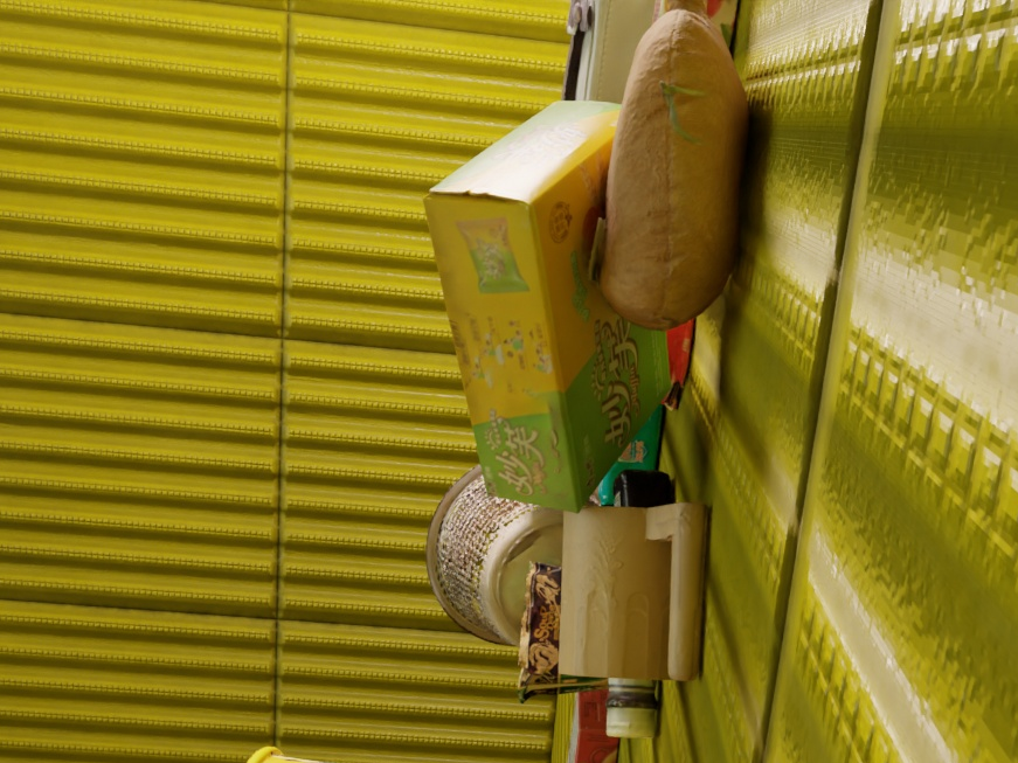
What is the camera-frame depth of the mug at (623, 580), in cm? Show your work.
Edge pixels: (629, 506), (629, 679)
Physical size across the view ~ 10.8 cm
Size in pixels = 679 - 506 = 173 px
Focal length ~ 1070 px
Distance from the camera = focal length * physical size / size in pixels = 1070 * 10.8 / 173 = 66.8 cm
